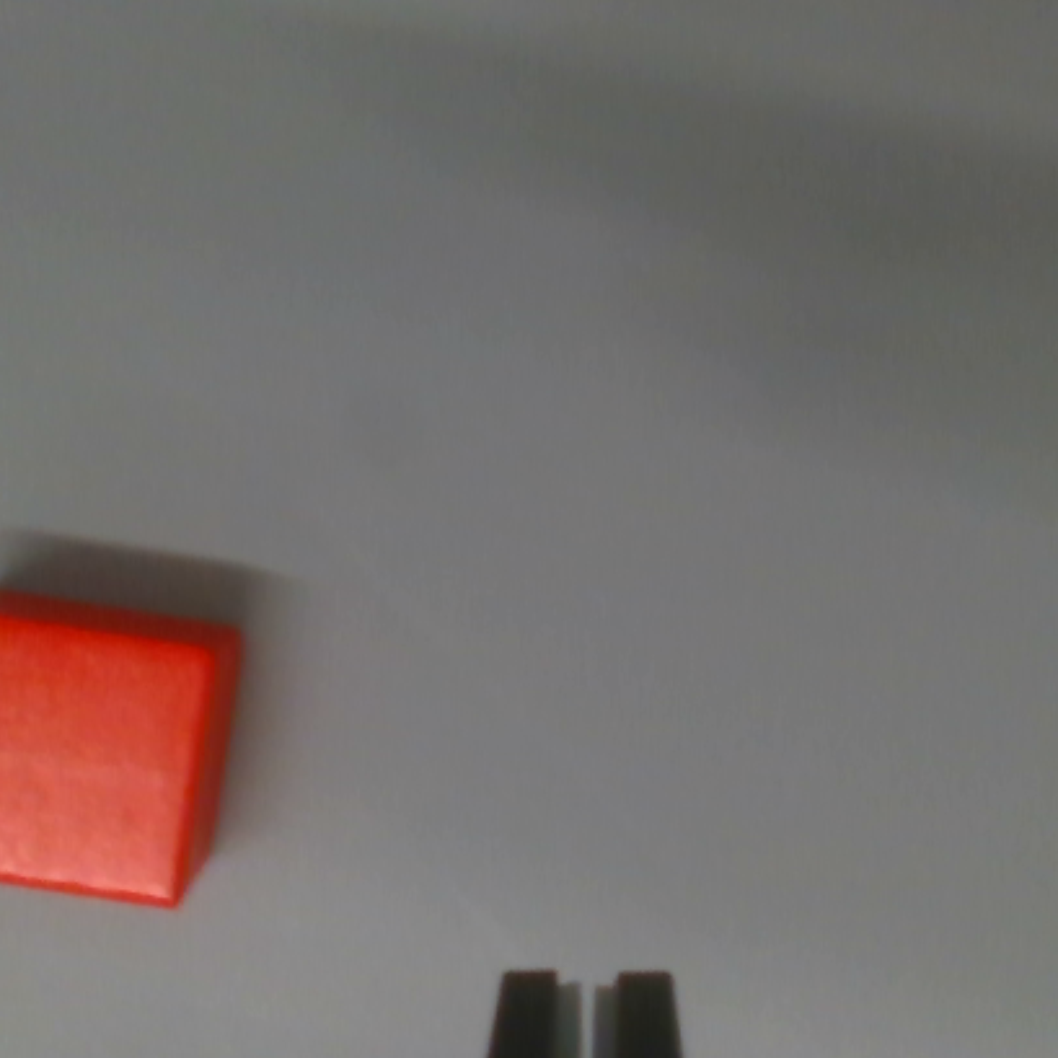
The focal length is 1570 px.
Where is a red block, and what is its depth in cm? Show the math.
Location: (71, 746)
Edges: (51, 888), (93, 606)
Span in pixels = sqrt((93 - 51)^2 + (888 - 606)^2) = 285 px
True span ≈ 4.6 cm
Depth = focal length * true span / span in pixels = 1570 * 4.6 / 285 = 25.3 cm
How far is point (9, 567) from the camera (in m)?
0.277
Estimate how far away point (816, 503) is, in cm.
27.5
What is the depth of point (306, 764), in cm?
27.9
